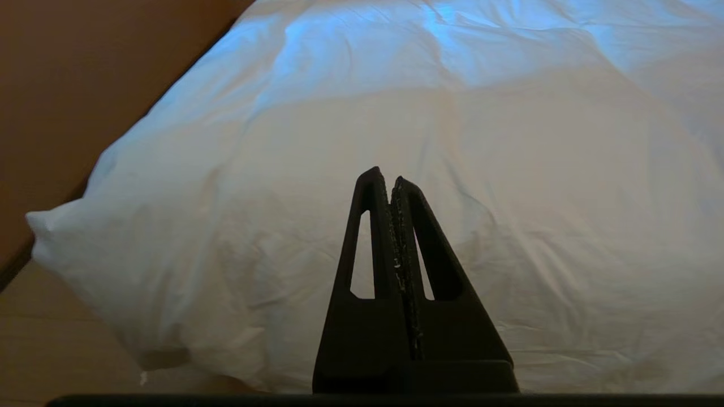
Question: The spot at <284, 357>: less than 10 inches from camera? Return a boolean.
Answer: False

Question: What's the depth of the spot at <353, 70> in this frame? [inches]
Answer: 25.0 inches

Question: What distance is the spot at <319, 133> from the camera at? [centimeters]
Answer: 50.8 centimeters

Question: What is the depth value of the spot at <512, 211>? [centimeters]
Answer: 44.5 centimeters

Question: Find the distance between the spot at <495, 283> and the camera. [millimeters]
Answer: 452 millimeters

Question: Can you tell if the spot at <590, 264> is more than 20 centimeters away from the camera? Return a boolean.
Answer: True

